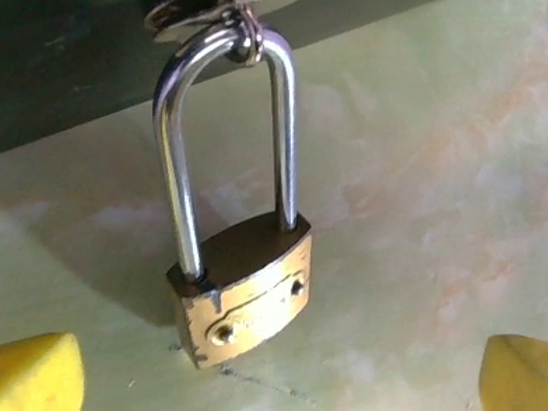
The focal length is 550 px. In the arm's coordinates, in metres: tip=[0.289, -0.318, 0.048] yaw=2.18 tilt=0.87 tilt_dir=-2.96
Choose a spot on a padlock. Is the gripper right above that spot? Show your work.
Padlock: at (243, 304)
Going straight down, the gripper lands at: (249, 324)
Offset right in the picture ≈ -0.002 m
Offset up in the picture ≈ 0.004 m
Picture right, in the arm's axes = (cos(yaw), sin(yaw)) = (cos(2.18), sin(2.18)) = (-0.572, 0.820)
Picture up, in the arm's axes = (-sin(yaw), cos(yaw)) = (-0.820, -0.572)
Move = offset right × picture right + offset up × picture up = -0.002 × (-0.572, 0.820) + 0.004 × (-0.820, -0.572) = (-0.002, -0.004) m
Target = tip + move = (0.289, -0.318) + (-0.002, -0.004) = (0.287, -0.322) m
Distance to move = √((-0.002)² + (-0.004)²) = 0.004 m
Lined up (within 0.02 m)? 0.004 < 0.02, so yes
